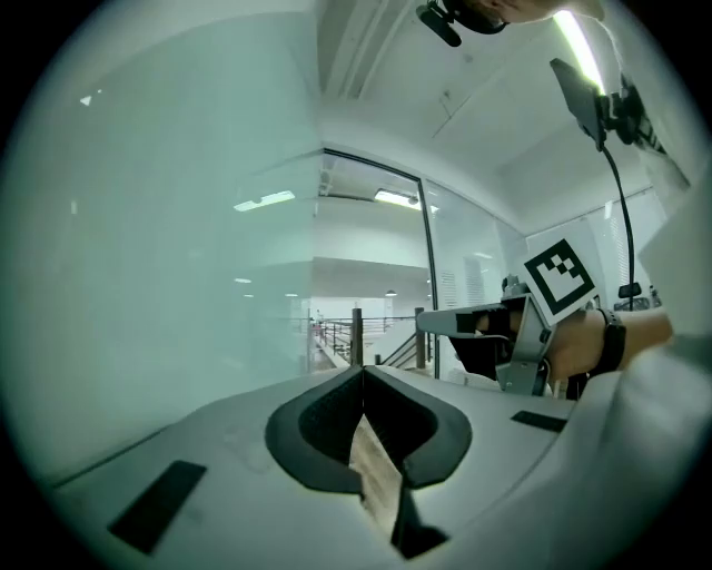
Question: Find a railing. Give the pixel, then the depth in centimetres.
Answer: (347,337), 90cm

